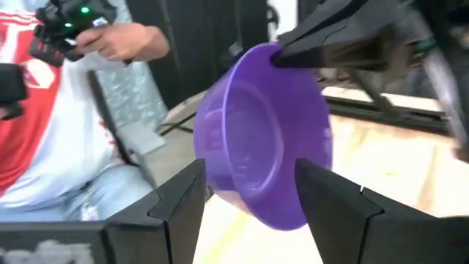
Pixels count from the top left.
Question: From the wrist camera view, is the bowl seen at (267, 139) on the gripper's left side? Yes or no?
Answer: no

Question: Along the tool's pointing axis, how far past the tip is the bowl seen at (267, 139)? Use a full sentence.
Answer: Moving straight along its axis, the tool tip reaches the level of the bowl seen at (267, 139) after 8.2 centimetres.

